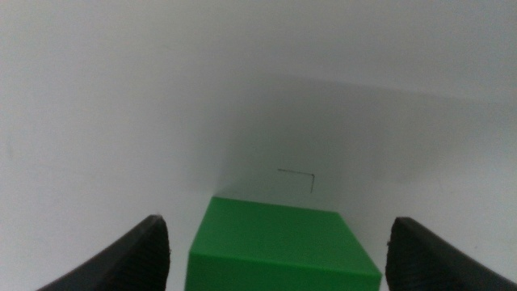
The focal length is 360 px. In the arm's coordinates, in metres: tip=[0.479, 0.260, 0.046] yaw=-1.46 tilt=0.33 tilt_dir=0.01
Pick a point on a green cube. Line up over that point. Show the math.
Green cube: pixel (268, 246)
Going straight down, the gripper lands at: (275, 246)
Offset right in the image ≈ -0.004 m
Offset up in the image ≈ 0.004 m
Image right, in the arm's axes = (cos(yaw), sin(yaw)) = (cos(-1.46), sin(-1.46)) = (0.111, -0.994)
Image up, in the arm's axes = (-sin(yaw), cos(yaw)) = (0.994, 0.111)
Move = offset right × image right + offset up × image up = -0.004 × (0.111, -0.994) + 0.004 × (0.994, 0.111) = (0.004, 0.004) m
Goal = tip + move = (0.479, 0.260) + (0.004, 0.004) = (0.483, 0.264) m
Distance to move = √(0.004² + 0.004²) = 0.006 m
Lined up before moving (within 0.02 m)? 0.006 < 0.02, so yes
